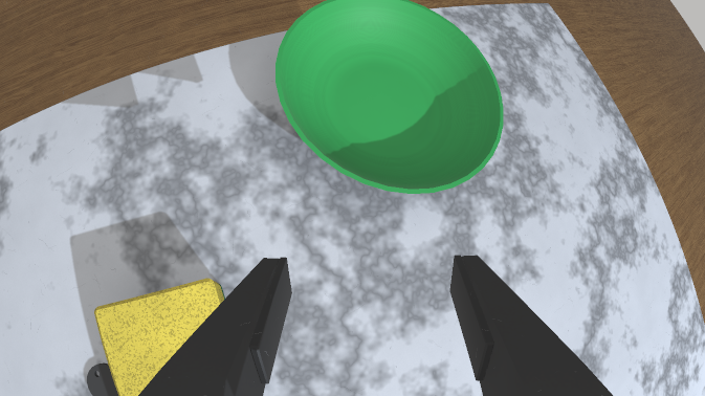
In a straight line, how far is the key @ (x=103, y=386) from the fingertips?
0.190 m
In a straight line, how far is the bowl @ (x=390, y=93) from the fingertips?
0.190 m
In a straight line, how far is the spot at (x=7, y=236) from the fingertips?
0.257 m
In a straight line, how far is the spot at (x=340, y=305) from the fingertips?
0.113 m
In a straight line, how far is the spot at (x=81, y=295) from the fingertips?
0.195 m
